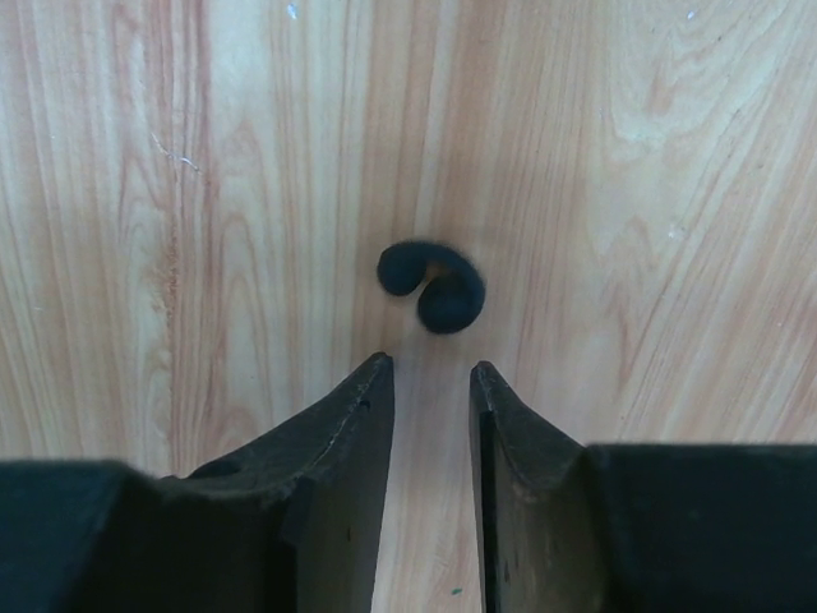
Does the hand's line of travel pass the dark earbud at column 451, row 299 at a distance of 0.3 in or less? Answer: no
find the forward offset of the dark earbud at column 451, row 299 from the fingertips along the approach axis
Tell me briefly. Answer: The dark earbud at column 451, row 299 is 0.4 in ahead.
